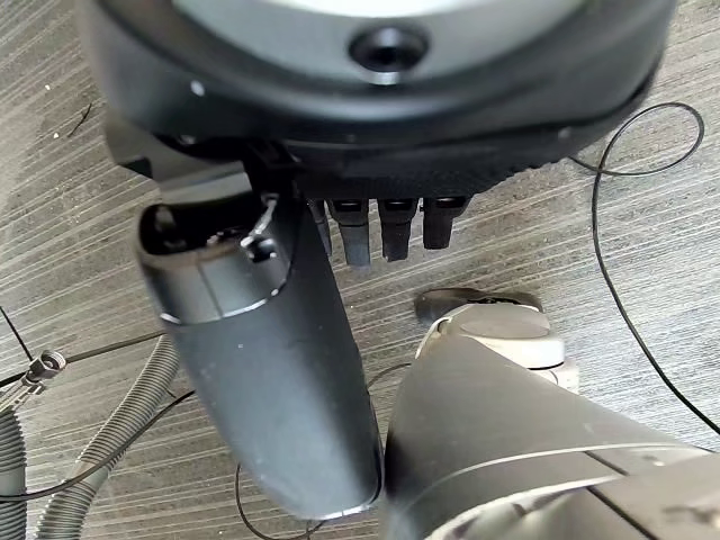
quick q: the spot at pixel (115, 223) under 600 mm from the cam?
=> no
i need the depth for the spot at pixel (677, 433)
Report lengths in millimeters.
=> 501 mm
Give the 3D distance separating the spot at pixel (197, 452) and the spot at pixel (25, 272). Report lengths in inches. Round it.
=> 23 in
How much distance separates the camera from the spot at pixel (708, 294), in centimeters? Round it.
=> 48 cm
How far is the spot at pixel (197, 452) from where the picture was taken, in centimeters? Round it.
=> 73 cm
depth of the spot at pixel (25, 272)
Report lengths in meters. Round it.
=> 0.79 m
